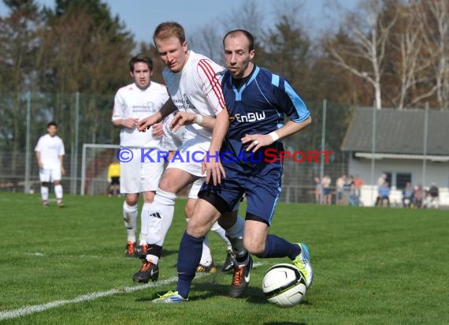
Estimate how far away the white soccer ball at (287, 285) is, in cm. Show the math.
Endpoints: (261, 285), (306, 285)
True size ~ 30.6 cm
Size in pixels = 306 - 261 = 45 px
Focal length ~ 1660 px
Distance = focal length * true size / size in pixels = 1660 * 30.6 / 45 = 1128.8 cm
